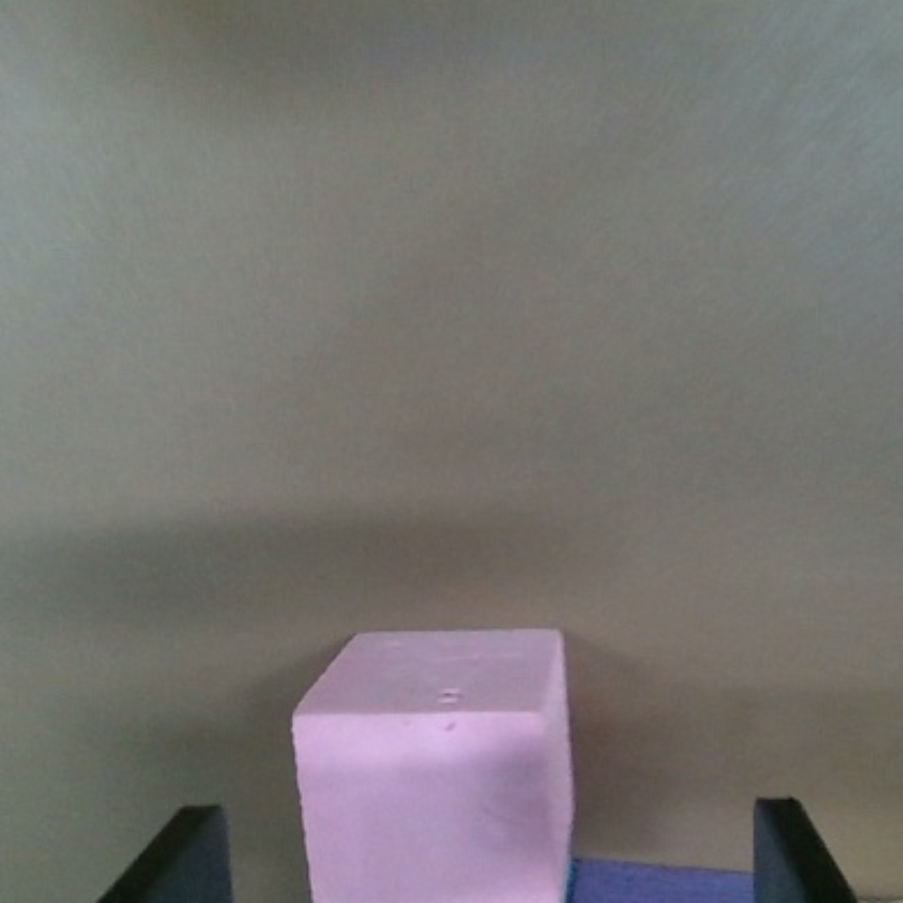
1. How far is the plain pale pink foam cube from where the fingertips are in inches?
2.3
